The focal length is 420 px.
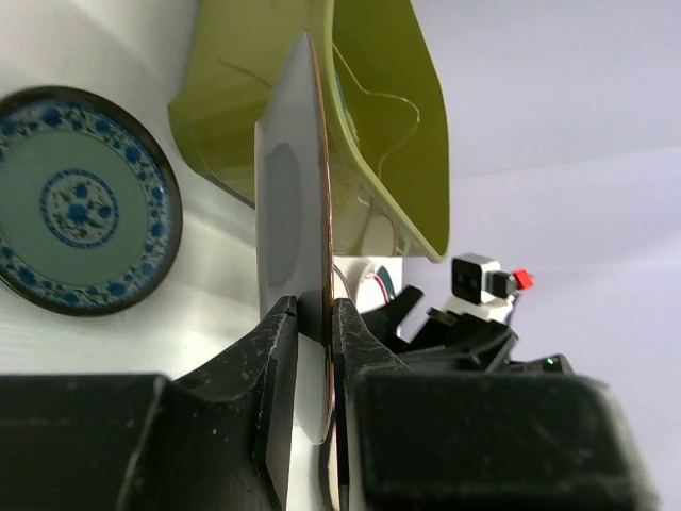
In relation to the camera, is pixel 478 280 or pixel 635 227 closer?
pixel 478 280

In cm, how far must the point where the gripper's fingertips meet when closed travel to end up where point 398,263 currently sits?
78.2

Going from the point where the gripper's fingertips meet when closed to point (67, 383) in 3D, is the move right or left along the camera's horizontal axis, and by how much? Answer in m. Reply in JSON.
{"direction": "left", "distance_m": 0.017}

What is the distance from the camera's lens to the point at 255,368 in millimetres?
83

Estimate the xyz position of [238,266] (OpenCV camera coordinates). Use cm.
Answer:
(-9.6, 0.7, 43.0)

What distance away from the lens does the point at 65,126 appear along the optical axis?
272 millimetres

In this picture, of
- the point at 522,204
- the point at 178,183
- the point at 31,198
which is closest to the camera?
the point at 31,198

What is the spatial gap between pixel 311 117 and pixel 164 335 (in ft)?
0.873

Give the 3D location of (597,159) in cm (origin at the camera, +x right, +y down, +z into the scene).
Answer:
(56.9, -21.5, 88.7)

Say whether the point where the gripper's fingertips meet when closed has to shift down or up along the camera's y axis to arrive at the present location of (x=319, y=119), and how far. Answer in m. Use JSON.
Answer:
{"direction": "up", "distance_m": 0.061}

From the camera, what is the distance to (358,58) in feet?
1.816

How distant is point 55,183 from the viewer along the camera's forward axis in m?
0.266

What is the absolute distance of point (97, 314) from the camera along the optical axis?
0.276 m

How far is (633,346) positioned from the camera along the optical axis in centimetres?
76.0

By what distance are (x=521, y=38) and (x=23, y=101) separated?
0.671 m

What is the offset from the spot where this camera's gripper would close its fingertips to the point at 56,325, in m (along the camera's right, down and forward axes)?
(-0.172, 0.025, 0.116)

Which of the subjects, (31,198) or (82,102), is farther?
(82,102)

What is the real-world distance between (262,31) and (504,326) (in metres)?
0.290

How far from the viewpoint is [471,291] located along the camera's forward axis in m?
0.384

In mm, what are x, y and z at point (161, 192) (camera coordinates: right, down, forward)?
(-138, -54, 335)

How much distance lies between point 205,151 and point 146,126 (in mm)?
50

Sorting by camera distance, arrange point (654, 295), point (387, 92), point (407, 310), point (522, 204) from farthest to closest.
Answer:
point (522, 204), point (654, 295), point (387, 92), point (407, 310)

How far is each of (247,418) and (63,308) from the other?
0.250 metres

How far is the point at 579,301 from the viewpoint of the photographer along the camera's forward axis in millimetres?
820

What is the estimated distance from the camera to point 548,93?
736mm

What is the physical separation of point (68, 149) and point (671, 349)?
0.934 m

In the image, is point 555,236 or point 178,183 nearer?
point 178,183
